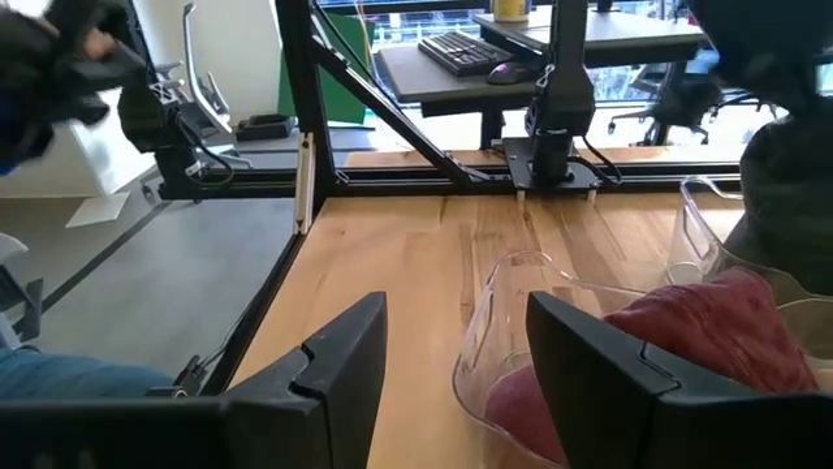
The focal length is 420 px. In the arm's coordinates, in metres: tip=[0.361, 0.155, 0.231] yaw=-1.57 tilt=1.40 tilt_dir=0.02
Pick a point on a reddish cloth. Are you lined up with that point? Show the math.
Reddish cloth: pixel (689, 325)
Spot straight below the gripper: below the image
Offset right in the image ≈ 0.142 m
Offset up in the image ≈ 0.111 m
Image right, in the arm's axes = (cos(yaw), sin(yaw)) = (cos(-1.57), sin(-1.57)) = (0.001, -1.000)
Image up, in the arm's axes = (-sin(yaw), cos(yaw)) = (1.000, 0.001)
Move = offset right × image right + offset up × image up = 0.142 × (0.001, -1.000) + 0.111 × (1.000, 0.001) = (0.111, -0.142) m
Goal = tip + move = (0.361, 0.155) + (0.111, -0.142) = (0.472, 0.013) m
Distance to move = √(0.111² + (-0.142)²) = 0.180 m
Lined up (within 0.02 m)? 0.180 ≥ 0.02, so no
